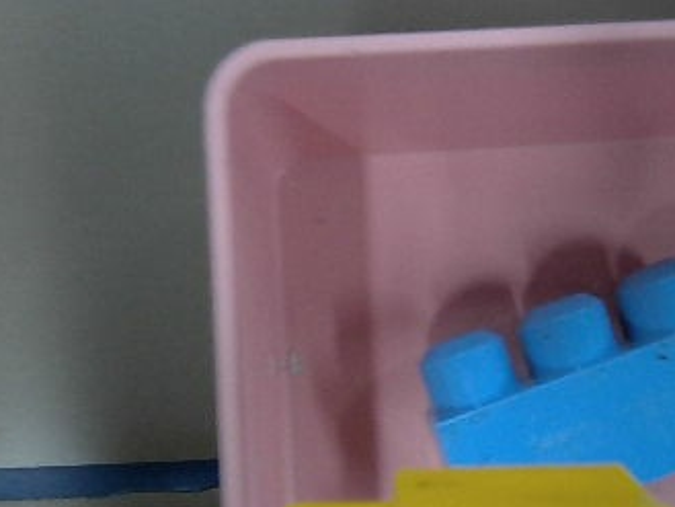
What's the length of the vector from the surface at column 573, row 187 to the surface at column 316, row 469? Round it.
12 centimetres
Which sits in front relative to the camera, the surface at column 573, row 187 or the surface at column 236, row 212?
The surface at column 236, row 212
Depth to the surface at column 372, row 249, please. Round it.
30 centimetres
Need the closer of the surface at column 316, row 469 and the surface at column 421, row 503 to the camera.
The surface at column 421, row 503
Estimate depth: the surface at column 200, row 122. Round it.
31 centimetres
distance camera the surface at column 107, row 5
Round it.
31 centimetres
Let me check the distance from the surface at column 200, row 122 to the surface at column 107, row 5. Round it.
5 centimetres
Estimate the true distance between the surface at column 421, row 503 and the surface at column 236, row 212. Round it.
10 centimetres
